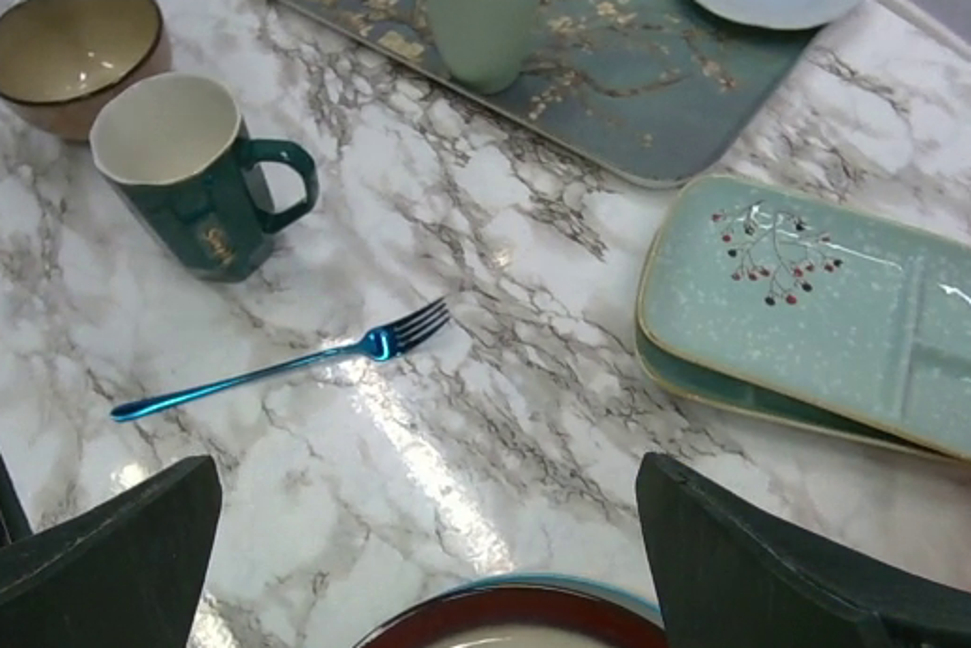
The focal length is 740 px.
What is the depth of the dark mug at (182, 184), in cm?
42.5
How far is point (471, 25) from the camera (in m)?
0.474
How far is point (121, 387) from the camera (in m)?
0.459
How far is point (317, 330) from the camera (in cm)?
46.8
